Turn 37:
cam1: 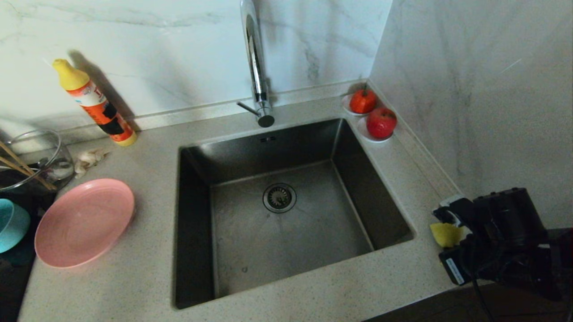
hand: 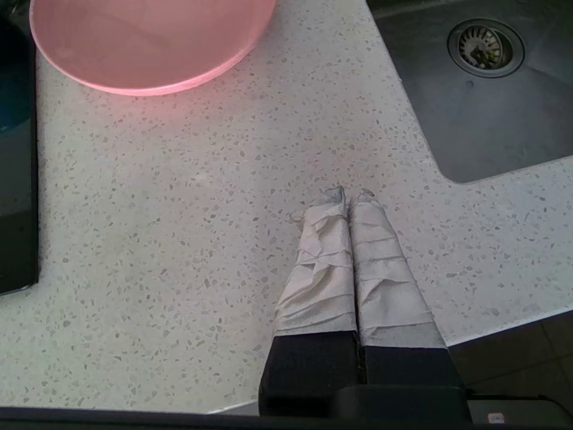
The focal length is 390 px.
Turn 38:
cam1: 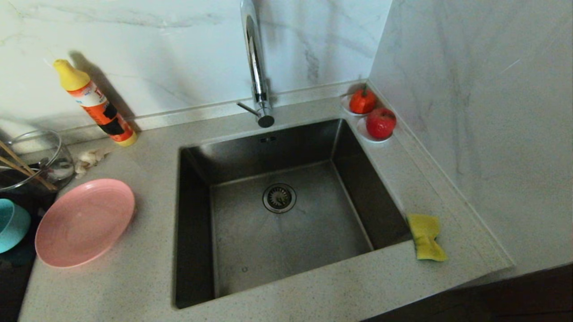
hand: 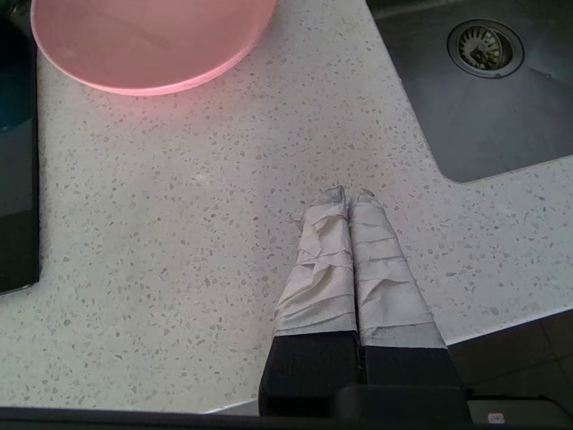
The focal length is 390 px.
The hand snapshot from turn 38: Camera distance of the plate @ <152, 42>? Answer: 14.0 inches
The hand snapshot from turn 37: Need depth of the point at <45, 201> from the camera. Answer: 11.0 inches
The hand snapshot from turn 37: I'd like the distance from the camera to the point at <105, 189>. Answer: 11.0 inches
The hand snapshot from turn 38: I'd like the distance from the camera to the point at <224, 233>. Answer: 10.5 inches
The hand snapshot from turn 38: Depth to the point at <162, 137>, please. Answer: 11.7 inches
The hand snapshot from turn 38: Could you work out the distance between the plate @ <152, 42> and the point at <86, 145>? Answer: 4.8 inches
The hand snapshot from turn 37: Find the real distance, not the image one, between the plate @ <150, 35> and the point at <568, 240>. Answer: 14.8 inches
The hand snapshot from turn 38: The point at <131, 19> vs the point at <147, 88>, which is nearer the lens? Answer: the point at <147, 88>
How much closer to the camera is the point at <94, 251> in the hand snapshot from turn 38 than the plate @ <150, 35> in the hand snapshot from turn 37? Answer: 3.7 inches
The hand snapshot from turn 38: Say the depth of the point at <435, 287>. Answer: 9.7 inches
